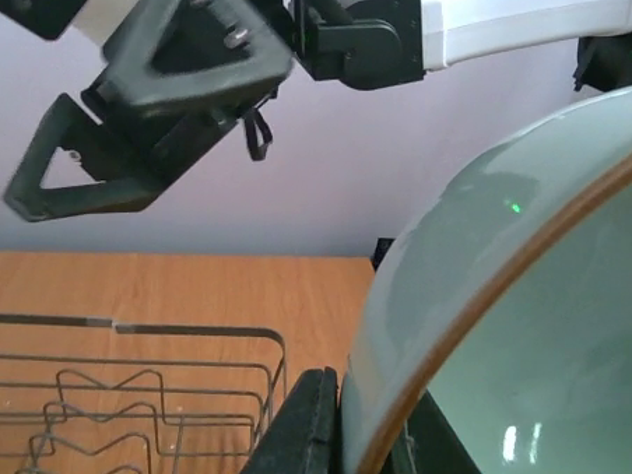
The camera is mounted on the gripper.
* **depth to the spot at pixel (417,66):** 13.4 inches
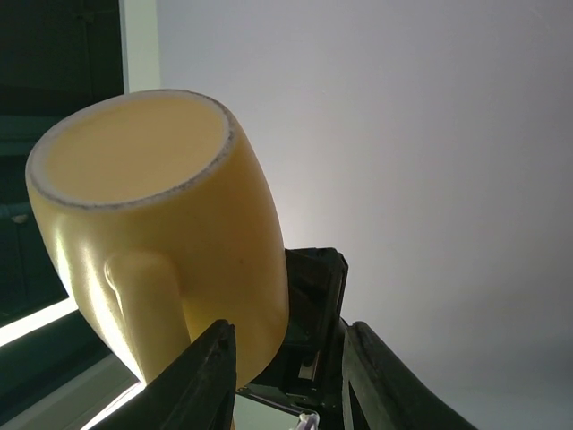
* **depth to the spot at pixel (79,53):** 98.7 inches
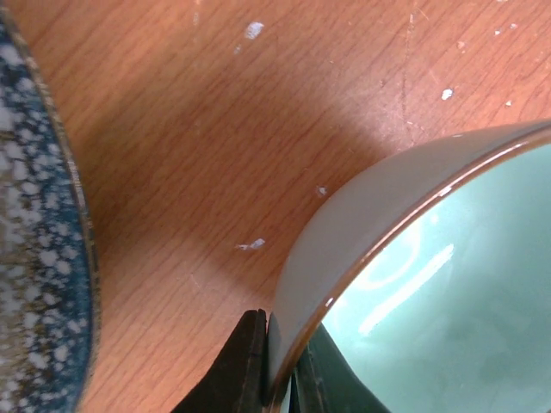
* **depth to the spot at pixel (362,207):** 2.7 inches
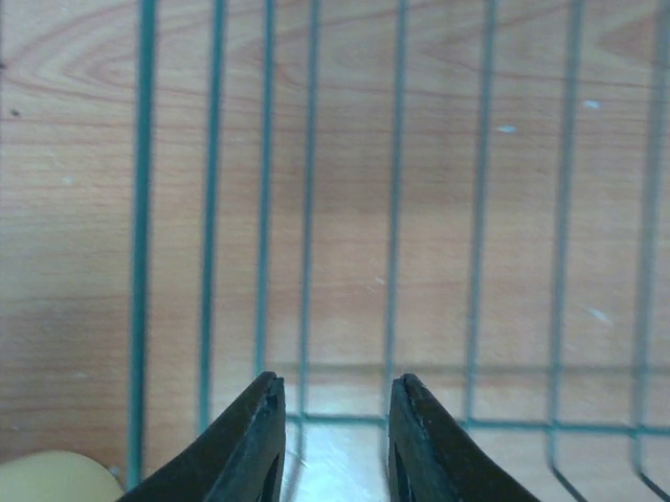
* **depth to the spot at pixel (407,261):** 6.4 inches
